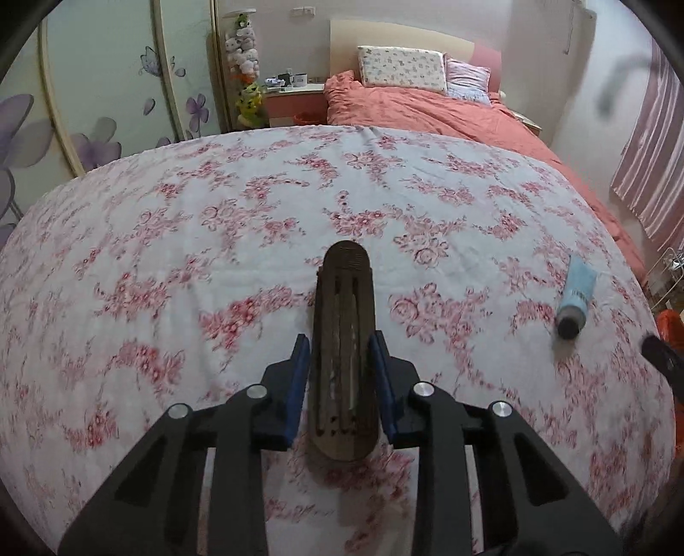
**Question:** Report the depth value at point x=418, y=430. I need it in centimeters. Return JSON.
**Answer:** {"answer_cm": 6.4}

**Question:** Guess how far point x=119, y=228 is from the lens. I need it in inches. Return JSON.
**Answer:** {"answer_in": 7.2}

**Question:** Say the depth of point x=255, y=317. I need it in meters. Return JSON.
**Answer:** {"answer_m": 0.137}

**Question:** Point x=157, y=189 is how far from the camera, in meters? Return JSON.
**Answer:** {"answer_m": 0.218}

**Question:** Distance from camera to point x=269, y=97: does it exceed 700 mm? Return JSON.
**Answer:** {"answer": true}

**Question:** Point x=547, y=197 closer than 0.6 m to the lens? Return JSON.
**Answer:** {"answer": true}

